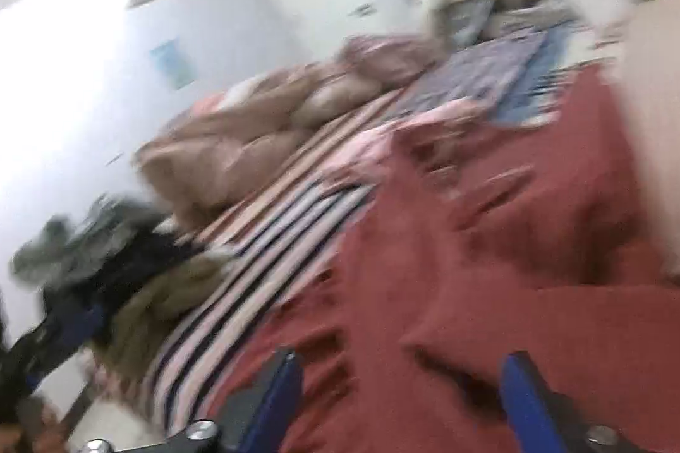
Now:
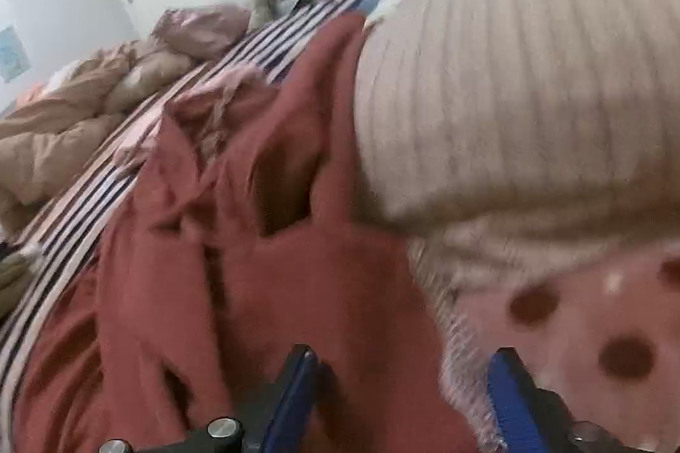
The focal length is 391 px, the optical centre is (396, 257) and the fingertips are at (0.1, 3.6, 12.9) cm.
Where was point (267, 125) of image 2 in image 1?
[557, 177]
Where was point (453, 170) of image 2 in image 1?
out of view
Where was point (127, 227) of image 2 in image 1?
[369, 247]
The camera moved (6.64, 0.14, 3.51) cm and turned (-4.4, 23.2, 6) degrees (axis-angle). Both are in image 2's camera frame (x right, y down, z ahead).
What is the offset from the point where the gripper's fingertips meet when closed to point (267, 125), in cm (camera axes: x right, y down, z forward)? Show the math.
Same point in image 1: (557, 177)
Lens distortion: too large to triangulate
Depth ≈ 16.4 cm
Right of the camera ≈ -5.9 cm
Down from the camera ≈ -6.0 cm
From the fingertips = (right, down, depth) - fingertips = (-5.9, -6.0, 16.4) - (0.1, 3.6, 12.9) = (-6.0, -9.6, 3.5) cm
Between the fingers? no
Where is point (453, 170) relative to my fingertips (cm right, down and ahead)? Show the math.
Same point in image 1: out of view, so can't triangulate
Depth ≈ 14.1 cm
Right of the camera = (x - centre x) * depth / focal length = (453 - 396) * 14.1 / 391 = 2.1 cm
Down from the camera = (y - centre y) * depth / focal length = (170 - 257) * 14.1 / 391 = -3.1 cm
From the fingertips = (right, down, depth) - fingertips = (2.1, -3.1, 14.1) - (0.1, 3.6, 12.9) = (2.0, -6.7, 1.2) cm
Between the fingers? no
